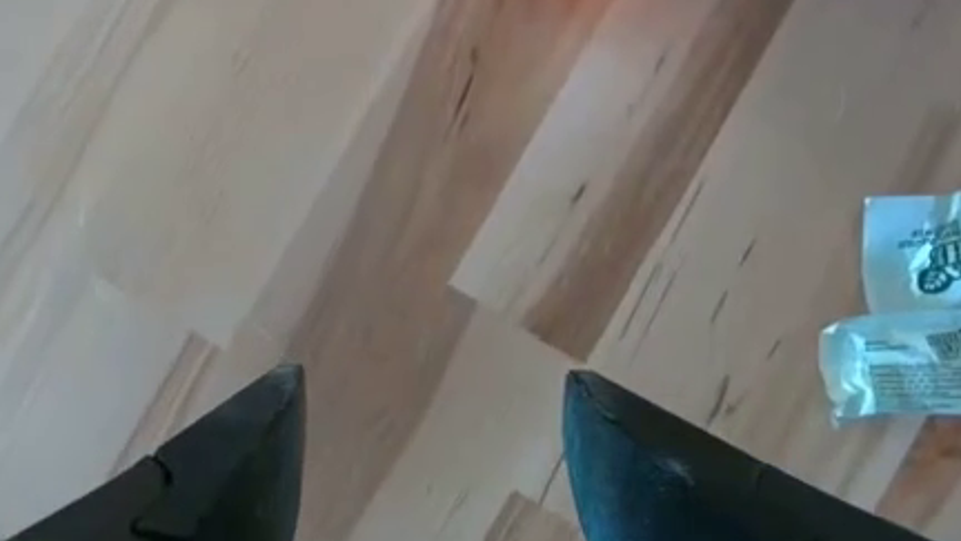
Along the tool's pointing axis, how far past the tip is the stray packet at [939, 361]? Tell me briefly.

0.078 metres or so.

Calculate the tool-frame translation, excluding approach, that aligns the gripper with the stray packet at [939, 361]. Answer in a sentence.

It's 0.141 metres right and 0.031 metres down.

